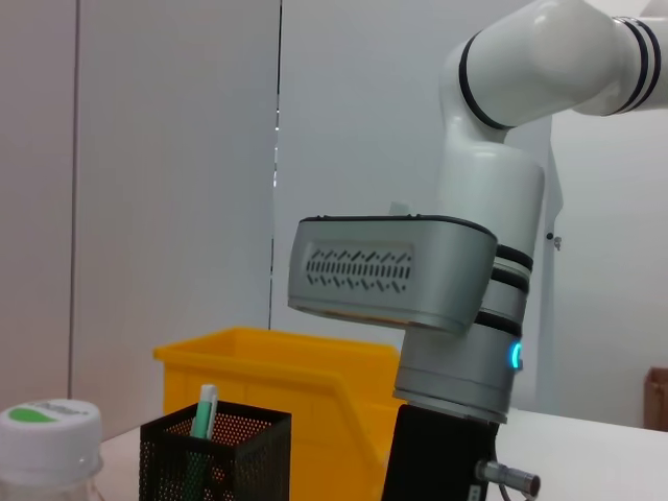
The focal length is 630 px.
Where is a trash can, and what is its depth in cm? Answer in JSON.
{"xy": [304, 391], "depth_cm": 51.5}
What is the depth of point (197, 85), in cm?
80.1
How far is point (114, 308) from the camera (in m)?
0.684
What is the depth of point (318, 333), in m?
0.975
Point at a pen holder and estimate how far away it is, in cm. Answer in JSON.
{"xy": [214, 452], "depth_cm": 37.6}
